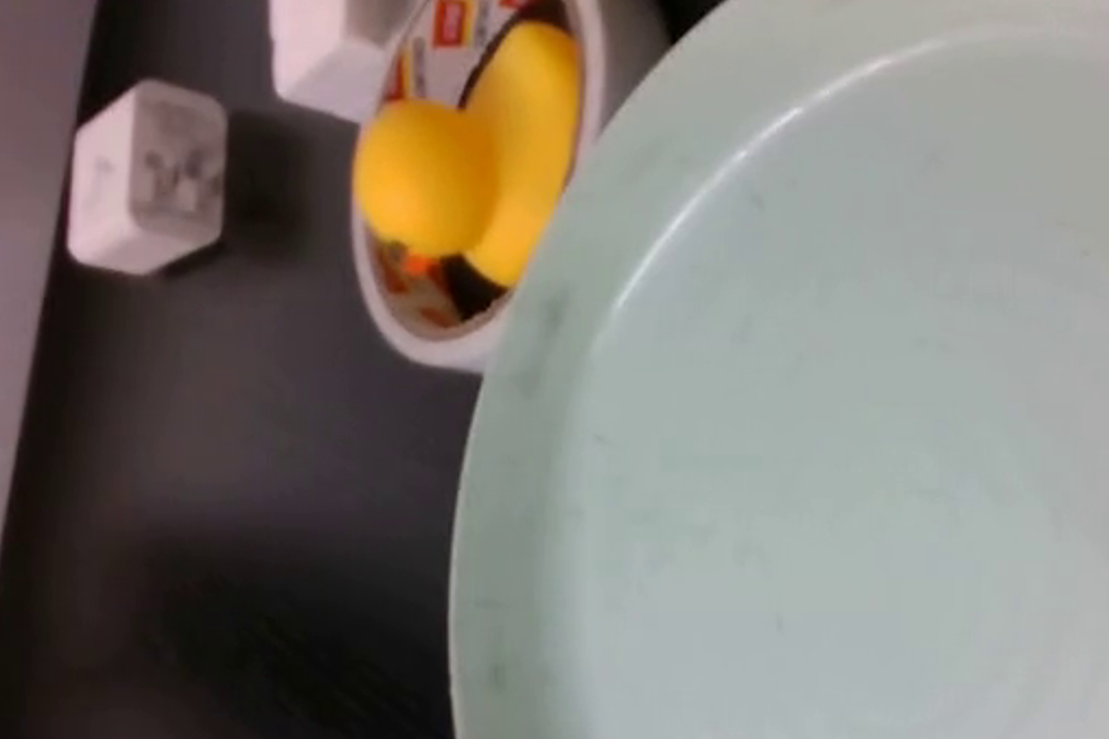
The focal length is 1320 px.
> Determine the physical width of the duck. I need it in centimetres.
I'd say 4.2 cm.
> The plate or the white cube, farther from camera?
The white cube is further away.
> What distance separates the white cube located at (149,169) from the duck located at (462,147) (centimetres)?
18.2 cm or so.
